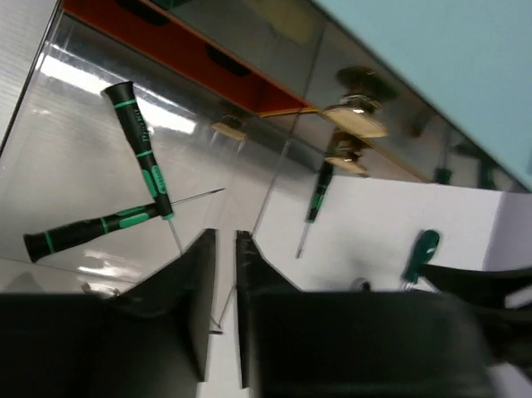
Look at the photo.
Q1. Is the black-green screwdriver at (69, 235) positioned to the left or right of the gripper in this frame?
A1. left

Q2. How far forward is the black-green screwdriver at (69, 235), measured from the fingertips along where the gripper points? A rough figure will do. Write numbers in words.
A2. four centimetres

